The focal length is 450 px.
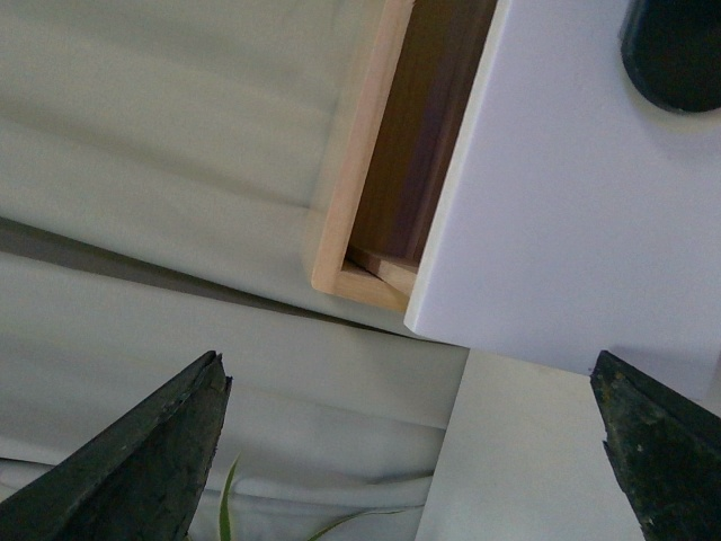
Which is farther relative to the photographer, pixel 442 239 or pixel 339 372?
pixel 339 372

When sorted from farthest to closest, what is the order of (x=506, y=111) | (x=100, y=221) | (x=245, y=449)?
(x=245, y=449) → (x=100, y=221) → (x=506, y=111)

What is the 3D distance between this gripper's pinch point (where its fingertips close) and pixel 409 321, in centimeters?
1.0

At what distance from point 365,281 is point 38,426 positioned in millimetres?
378

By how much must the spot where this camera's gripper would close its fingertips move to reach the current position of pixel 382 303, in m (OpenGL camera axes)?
(-0.001, 0.007, -0.091)

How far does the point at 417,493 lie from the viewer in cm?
49.0

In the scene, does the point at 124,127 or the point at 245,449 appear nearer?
the point at 124,127

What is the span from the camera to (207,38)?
0.39 m

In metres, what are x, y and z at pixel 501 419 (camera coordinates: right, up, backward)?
(0.127, -0.128, -0.401)

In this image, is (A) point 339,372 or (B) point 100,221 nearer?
(B) point 100,221

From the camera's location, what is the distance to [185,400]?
80 mm

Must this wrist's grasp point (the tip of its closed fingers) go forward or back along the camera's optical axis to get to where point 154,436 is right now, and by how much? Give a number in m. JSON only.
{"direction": "back", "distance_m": 0.030}

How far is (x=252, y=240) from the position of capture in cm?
41.5

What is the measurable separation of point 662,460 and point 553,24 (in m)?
0.09

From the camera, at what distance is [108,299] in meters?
0.38

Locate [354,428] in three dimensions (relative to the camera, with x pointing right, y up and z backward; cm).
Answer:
(-0.6, -15.8, -46.6)

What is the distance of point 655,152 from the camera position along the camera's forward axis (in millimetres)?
94

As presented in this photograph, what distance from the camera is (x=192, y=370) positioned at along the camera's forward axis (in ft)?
0.29

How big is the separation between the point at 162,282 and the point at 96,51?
205 mm

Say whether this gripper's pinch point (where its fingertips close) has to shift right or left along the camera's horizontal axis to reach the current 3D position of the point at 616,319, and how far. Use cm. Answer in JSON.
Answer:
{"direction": "right", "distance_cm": 4.6}

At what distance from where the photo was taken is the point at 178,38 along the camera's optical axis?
1.275 feet

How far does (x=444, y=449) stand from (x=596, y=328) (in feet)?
1.41

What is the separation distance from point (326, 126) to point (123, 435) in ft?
1.26

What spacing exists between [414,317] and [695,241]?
6.4 cm

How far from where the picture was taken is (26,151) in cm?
37.0

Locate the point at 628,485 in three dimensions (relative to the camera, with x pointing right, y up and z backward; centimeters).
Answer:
(5.2, -4.0, -8.6)

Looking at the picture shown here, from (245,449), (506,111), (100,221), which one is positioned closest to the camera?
(506,111)
